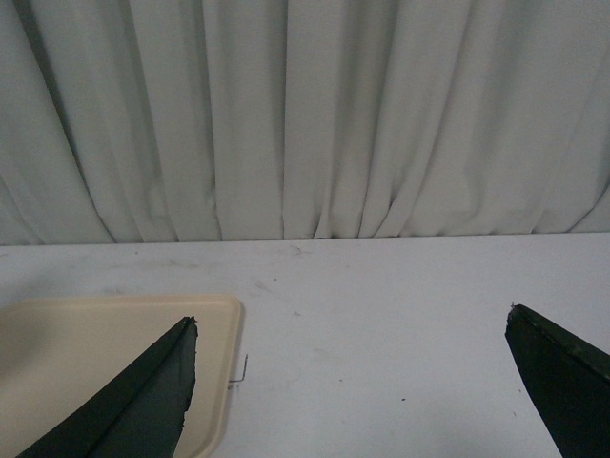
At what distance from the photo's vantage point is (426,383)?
398 millimetres

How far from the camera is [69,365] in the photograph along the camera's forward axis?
0.413m

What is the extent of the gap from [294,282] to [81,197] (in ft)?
1.144

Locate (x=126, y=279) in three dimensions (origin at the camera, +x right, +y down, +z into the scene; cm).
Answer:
(-26.2, 6.6, 55.2)

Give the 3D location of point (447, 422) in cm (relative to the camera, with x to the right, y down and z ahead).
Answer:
(13.6, 18.0, 36.0)

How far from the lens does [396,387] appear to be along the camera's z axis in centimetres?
39.4

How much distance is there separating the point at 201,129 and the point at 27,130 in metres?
0.230

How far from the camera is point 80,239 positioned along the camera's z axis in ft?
2.045

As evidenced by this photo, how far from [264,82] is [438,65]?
218 mm

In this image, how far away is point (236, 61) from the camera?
464 millimetres

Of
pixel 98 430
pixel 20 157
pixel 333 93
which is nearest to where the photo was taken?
pixel 98 430

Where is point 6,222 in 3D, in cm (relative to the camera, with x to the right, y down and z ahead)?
(-47.2, -1.7, 59.3)

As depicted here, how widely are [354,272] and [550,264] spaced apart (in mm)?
307

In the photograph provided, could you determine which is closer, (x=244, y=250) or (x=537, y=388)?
(x=537, y=388)

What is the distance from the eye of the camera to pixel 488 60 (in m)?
0.485

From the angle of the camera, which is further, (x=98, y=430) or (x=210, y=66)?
(x=210, y=66)

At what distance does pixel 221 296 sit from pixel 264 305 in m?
0.058

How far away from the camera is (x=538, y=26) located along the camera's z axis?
461 millimetres

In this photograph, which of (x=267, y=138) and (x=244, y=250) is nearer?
(x=267, y=138)

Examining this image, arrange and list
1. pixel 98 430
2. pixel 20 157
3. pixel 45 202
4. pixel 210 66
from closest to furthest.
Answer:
pixel 98 430
pixel 210 66
pixel 20 157
pixel 45 202

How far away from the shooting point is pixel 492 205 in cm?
61.5

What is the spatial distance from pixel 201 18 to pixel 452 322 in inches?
18.85

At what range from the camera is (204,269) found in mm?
573
